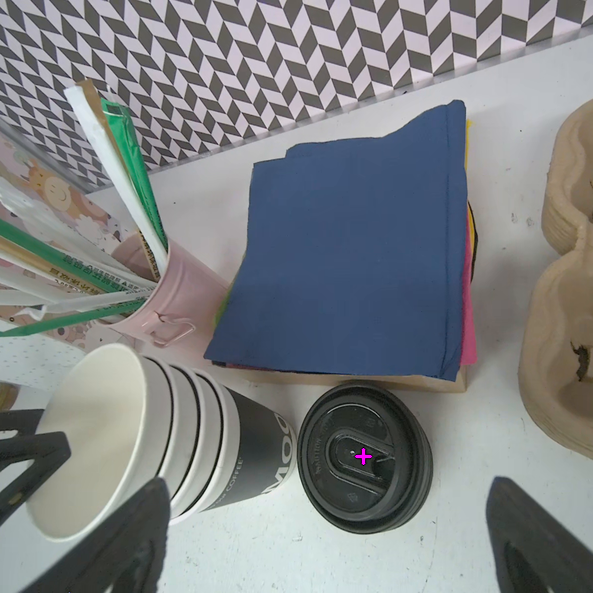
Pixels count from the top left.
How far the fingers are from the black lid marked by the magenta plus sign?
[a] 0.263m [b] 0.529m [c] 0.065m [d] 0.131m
d
